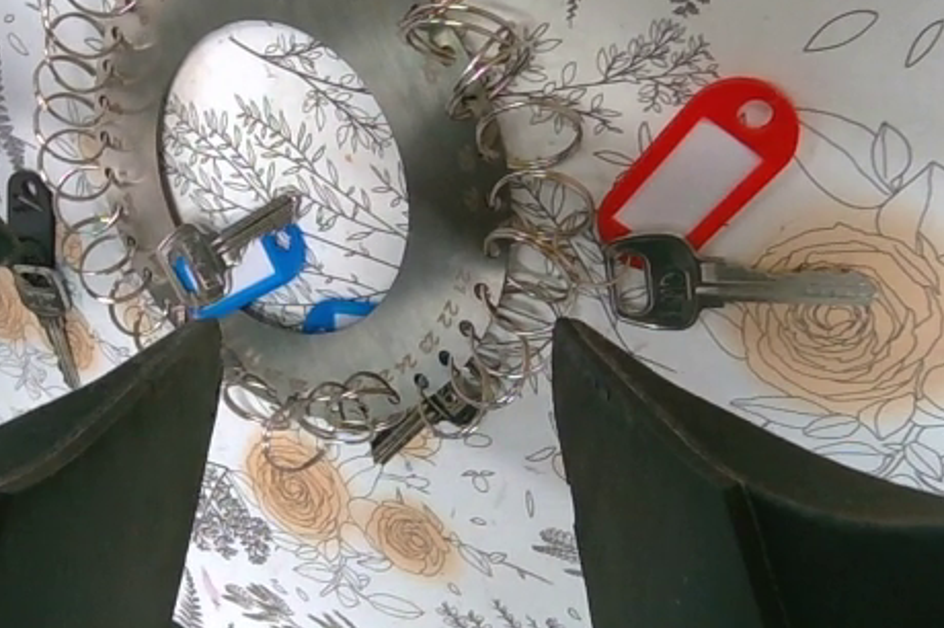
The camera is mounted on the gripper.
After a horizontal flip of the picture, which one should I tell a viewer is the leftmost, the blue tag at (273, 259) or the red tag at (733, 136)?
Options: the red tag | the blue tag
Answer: the red tag
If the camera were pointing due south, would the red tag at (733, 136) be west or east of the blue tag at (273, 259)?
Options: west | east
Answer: west
